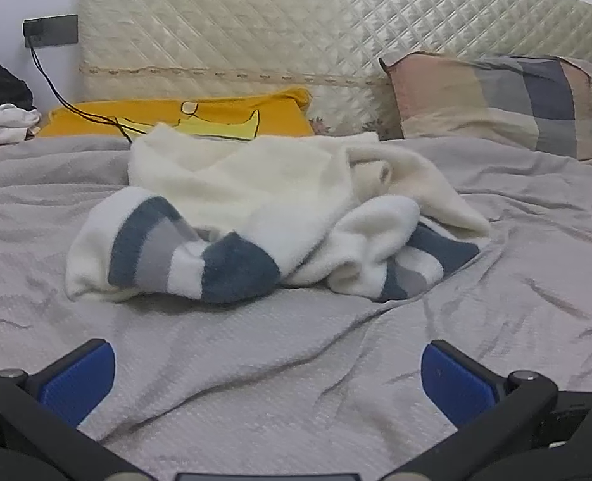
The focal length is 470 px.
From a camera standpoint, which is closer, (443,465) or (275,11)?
(443,465)

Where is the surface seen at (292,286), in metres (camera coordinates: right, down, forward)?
(-0.003, 0.044, 0.454)

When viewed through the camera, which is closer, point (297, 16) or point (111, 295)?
point (111, 295)

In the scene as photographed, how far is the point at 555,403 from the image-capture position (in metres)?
0.086

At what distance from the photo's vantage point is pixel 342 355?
368 millimetres

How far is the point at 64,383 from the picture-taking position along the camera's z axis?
0.104 meters

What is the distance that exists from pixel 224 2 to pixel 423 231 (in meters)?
0.941

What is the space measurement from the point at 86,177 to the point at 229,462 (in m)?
0.507

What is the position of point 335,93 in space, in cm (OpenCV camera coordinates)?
(11.3, -41.1, 127.9)

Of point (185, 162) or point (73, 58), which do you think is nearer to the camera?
point (185, 162)

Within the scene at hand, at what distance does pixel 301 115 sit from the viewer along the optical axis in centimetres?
113.6

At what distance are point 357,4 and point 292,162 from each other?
2.641ft

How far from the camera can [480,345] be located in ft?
1.239

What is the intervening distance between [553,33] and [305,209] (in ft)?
4.089

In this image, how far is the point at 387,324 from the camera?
40.5cm

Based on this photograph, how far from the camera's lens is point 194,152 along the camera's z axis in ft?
2.183

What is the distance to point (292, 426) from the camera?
307mm

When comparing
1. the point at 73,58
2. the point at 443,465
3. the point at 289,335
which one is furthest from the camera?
the point at 73,58

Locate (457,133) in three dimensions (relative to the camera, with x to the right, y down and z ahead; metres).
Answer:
(0.404, -0.262, 1.107)

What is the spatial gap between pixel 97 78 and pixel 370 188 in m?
0.990

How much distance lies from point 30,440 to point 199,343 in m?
0.306

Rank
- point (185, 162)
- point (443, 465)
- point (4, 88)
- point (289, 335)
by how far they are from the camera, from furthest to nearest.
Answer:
point (4, 88)
point (185, 162)
point (289, 335)
point (443, 465)

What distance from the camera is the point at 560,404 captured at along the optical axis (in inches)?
3.38
